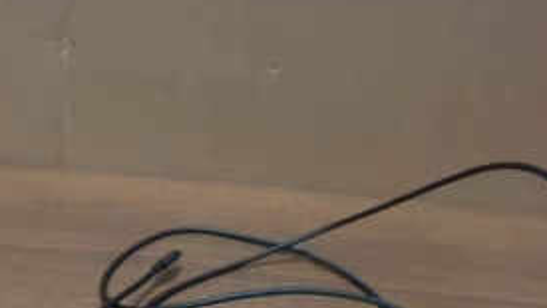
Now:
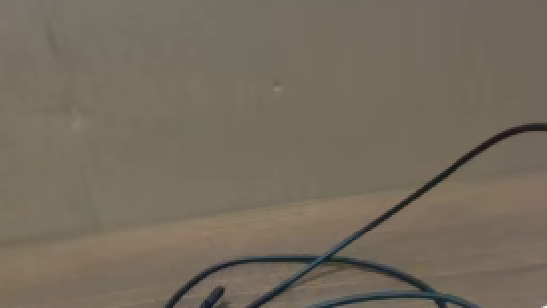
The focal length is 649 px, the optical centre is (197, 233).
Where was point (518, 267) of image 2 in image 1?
[464, 296]
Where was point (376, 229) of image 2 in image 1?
[340, 230]
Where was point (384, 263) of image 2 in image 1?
[340, 264]
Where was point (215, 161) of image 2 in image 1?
[194, 127]
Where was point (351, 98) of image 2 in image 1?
[341, 98]
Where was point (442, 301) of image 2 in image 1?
out of view
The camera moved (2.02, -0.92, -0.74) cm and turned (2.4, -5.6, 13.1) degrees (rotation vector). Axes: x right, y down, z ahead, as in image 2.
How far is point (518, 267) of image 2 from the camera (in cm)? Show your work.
Match in image 1: (464, 296)
Lens distortion: small
Corrected for the turn = (464, 296) rotated by (-2.4, 5.6, -13.1) degrees = (553, 254)
Disparity in x = 553 - 518 = 35 px
Pixels from centre = 553 - 197 = 356 px
Depth = (focal length * move right - pixels from centre * move ahead) / disparity = (649 * 2.02 - 356 * (-0.74)) / 35 = (1310.98 - (-263.44)) / 35 = 1574.42 / 35 = 45.0 cm
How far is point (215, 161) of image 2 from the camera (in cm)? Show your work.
Match in image 1: (194, 127)
Lens distortion: small
Corrected for the turn = (194, 127) rotated by (-2.4, 5.6, -13.1) degrees = (236, 150)
Disparity in x = 236 - 215 = 21 px
Pixels from centre = 236 - 197 = 39 px
Depth = (focal length * move right - pixels from centre * move ahead) / disparity = (649 * 2.02 - 39 * (-0.74)) / 21 = (1310.98 - (-28.86)) / 21 = 1339.84 / 21 = 63.8 cm
